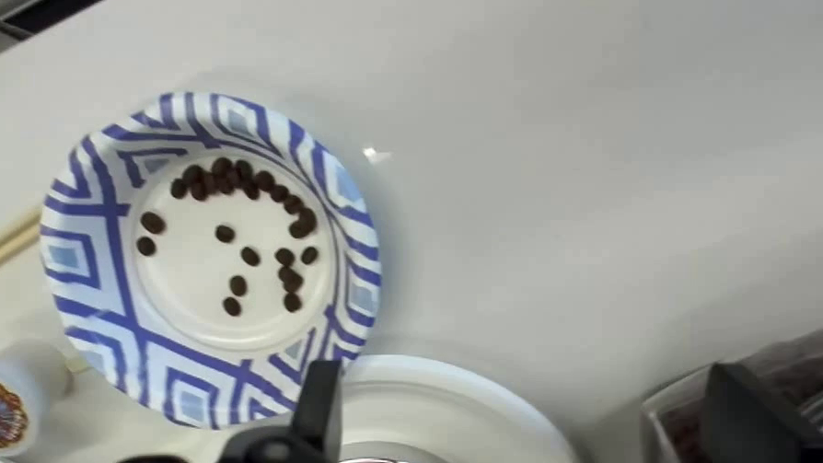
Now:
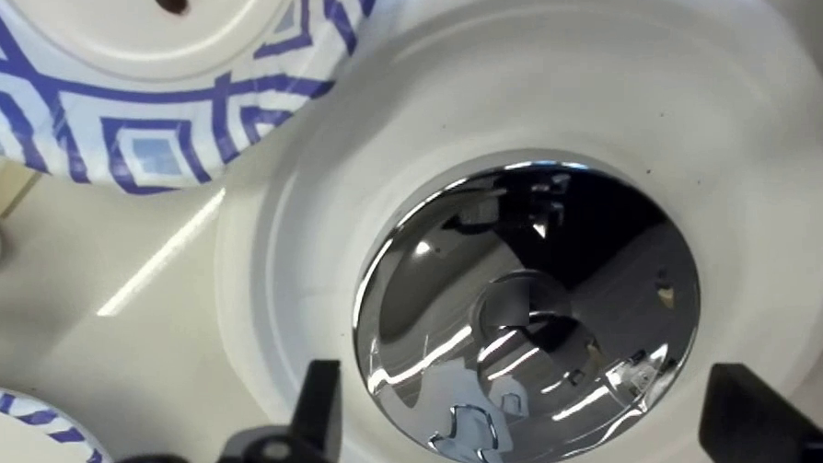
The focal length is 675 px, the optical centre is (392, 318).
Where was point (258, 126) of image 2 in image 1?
[256, 413]
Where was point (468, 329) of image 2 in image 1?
out of view
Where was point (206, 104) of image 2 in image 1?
[232, 380]
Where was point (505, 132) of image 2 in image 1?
[405, 433]
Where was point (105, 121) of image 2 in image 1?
[169, 370]
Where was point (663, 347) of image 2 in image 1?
out of view
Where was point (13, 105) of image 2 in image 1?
[120, 350]
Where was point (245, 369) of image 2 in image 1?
out of view
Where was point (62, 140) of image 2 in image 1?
[141, 380]
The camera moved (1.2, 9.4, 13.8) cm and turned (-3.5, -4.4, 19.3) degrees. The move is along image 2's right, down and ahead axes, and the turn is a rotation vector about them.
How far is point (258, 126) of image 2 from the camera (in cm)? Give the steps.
In image 1: (256, 413)
Lens distortion: small
Without the rotation = (256, 413) rotated by (3.5, 4.4, -19.3) degrees = (340, 401)
Shift in y = 401 − 126 = 275 px
Pixels from centre = 401 − 318 = 83 px
Depth = (focal length × move down − pixels from centre × move ahead) / shift = (675 × 9.4 − 83 × 13.8) / 275 = (6345 − 1145.4) / 275 = 5199.6 / 275 = 18.9 cm
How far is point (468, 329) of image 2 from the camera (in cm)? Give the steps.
In image 1: out of view, so can't triangulate
Depth ≈ 24.9 cm
